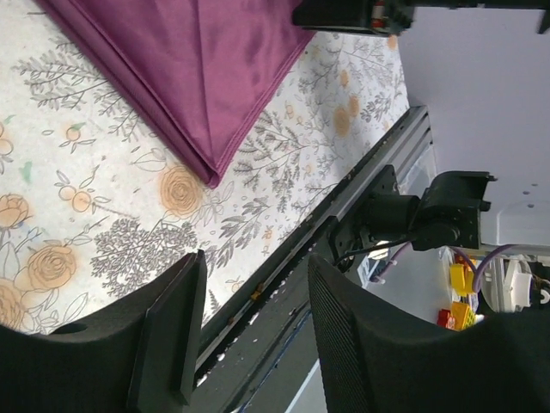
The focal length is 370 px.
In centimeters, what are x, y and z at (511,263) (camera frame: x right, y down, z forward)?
(77.4, 18.7, 123.1)

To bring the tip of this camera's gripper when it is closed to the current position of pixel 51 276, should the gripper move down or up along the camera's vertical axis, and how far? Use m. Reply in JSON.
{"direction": "down", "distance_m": 0.022}

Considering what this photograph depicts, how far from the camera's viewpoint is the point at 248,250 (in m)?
0.345

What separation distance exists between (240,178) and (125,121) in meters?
0.117

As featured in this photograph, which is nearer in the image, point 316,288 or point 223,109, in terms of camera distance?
point 316,288

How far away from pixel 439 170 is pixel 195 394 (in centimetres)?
65.8

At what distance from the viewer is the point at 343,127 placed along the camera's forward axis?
0.476 meters

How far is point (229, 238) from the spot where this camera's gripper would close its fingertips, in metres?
0.180

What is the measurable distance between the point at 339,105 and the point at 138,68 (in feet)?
0.922

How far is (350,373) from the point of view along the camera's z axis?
7.8 centimetres

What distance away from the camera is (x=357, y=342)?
0.071 metres

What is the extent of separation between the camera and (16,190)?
0.199 m

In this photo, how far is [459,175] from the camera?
0.460m

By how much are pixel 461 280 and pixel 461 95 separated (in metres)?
0.422

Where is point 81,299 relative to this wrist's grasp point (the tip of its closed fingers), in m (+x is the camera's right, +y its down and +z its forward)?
(-0.114, 0.039, 0.078)

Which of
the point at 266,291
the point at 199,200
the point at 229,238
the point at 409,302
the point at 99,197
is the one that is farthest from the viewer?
the point at 409,302

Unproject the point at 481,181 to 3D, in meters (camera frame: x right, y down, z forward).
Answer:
(0.242, -0.029, 0.441)

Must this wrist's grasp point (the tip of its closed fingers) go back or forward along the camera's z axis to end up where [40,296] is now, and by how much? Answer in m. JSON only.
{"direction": "forward", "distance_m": 0.060}

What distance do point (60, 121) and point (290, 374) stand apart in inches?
12.74

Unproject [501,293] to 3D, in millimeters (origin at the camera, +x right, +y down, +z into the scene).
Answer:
(730, 282, 1211)

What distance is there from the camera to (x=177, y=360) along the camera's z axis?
0.320 feet

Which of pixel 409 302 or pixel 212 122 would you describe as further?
pixel 409 302

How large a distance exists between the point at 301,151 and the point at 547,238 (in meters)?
0.274

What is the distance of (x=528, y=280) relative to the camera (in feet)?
4.158

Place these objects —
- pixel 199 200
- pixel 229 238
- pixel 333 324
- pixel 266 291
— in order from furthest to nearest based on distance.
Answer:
pixel 266 291 → pixel 229 238 → pixel 199 200 → pixel 333 324

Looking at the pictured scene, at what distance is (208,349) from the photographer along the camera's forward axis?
1.028 ft

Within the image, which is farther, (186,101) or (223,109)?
(223,109)
